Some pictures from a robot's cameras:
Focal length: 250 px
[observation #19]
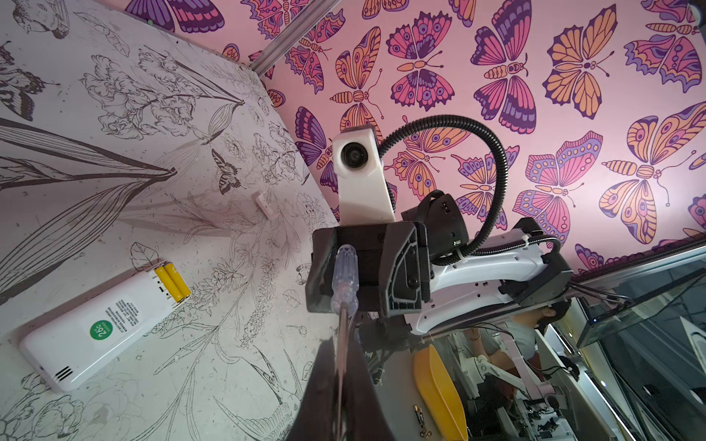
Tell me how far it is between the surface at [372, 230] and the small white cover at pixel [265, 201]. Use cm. 37.7
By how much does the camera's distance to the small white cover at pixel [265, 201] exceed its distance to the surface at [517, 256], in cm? 17.5
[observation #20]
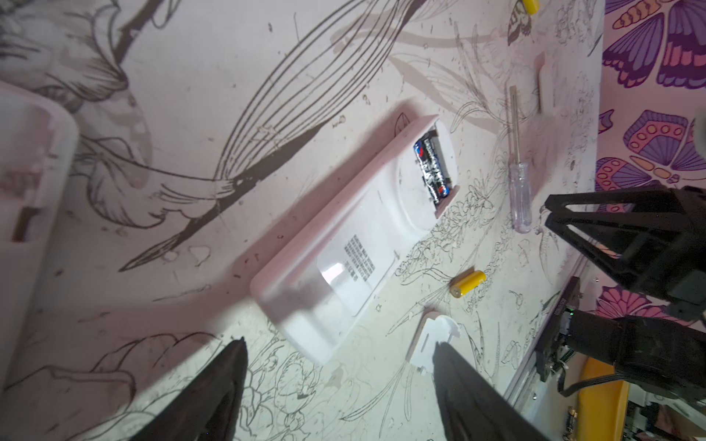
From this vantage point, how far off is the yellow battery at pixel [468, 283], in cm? 21.3
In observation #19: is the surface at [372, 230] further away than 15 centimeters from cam yes
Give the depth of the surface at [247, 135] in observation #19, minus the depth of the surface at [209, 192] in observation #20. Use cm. 49.1
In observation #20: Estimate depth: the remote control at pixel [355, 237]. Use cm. 12.3
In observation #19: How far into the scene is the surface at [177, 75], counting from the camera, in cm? 47.2
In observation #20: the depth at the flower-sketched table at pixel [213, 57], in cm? 9.4
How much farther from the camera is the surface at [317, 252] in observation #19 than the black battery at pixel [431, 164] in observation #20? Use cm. 2.5
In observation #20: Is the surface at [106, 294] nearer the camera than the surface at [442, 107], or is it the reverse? surface at [106, 294]
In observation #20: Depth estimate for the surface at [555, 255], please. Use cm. 39.4
